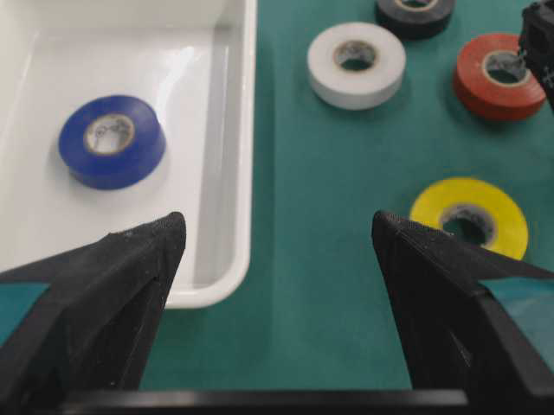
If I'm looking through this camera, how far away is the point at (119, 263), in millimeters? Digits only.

99

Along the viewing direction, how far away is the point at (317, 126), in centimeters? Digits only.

42.5

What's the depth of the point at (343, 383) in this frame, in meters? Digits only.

0.331

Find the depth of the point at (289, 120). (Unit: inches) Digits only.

16.9

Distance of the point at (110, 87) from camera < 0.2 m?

Nope

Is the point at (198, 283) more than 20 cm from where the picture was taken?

Yep

